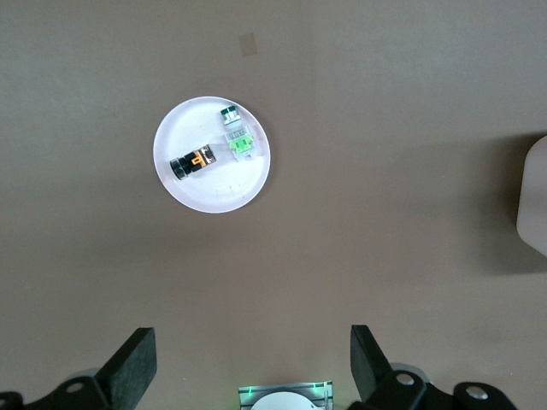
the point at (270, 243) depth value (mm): 587
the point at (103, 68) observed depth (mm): 501
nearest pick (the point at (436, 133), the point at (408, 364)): point at (436, 133)
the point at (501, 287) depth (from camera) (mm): 615
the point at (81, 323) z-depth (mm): 632
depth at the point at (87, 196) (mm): 559
